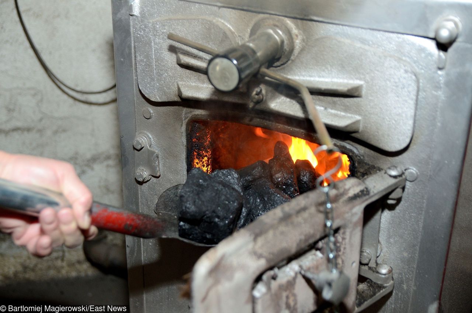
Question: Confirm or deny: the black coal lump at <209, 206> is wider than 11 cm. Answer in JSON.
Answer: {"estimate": false}

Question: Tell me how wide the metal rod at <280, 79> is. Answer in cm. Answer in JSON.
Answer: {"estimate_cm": 0.9}

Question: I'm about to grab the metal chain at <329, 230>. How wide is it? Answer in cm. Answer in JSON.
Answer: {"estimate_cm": 0.9}

